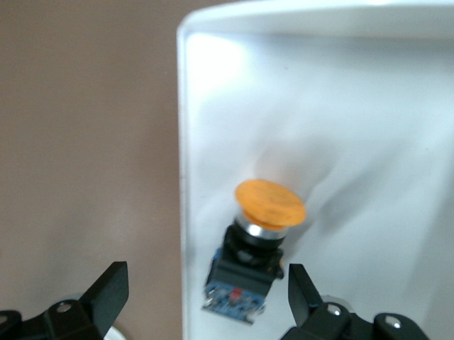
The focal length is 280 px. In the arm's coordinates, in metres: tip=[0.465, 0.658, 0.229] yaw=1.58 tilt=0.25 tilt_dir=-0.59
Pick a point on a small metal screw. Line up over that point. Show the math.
Small metal screw: at (393, 321)
Where the gripper would land: (210, 270)
Offset right in the picture ≈ 0.075 m
Offset up in the picture ≈ 0.027 m (measured parallel to the ground, though from here the point appears below the landing spot)
Picture right, in the arm's axes = (cos(yaw), sin(yaw)) = (cos(1.58), sin(1.58)) = (-0.009, 1.000)
Picture up, in the arm's axes = (-sin(yaw), cos(yaw)) = (-1.000, -0.009)
Move = offset right × picture right + offset up × picture up = 0.075 × (-0.009, 1.000) + 0.027 × (-1.000, -0.009) = (-0.028, 0.075) m
New position = tip + move = (0.465, 0.658) + (-0.028, 0.075) = (0.437, 0.733) m
Length of the move = √((-0.028)² + 0.075²) = 0.080 m
Lined up to begin with (within 0.02 m)? 0.080 ≥ 0.02, so no
